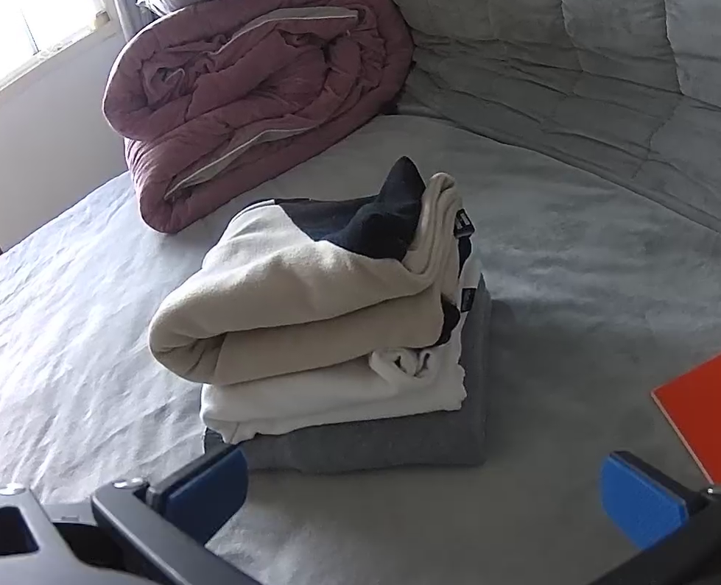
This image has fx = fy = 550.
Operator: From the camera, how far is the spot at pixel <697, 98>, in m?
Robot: about 0.389m
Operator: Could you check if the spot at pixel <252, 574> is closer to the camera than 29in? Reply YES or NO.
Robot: YES
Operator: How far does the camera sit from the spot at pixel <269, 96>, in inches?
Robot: about 32.5in
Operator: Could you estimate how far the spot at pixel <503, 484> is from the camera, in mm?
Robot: about 291mm
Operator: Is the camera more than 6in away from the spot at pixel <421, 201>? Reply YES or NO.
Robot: YES
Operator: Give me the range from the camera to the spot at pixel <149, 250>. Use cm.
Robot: about 80.5cm
